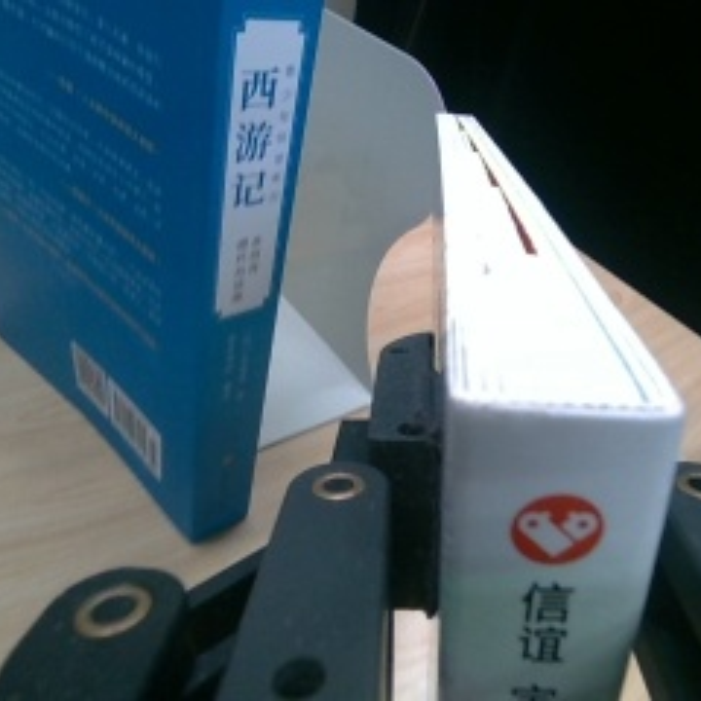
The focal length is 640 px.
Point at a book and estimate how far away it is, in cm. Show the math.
Location: (565, 410)
Edge pixels: (448, 407), (682, 407)
Size in pixels = 682 - 448 = 234 px
Physical size: about 2.0 cm
Depth = focal length * physical size / size in pixels = 640 * 2.0 / 234 = 5.5 cm
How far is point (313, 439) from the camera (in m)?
0.322
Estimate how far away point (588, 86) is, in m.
1.301
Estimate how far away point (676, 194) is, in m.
1.173
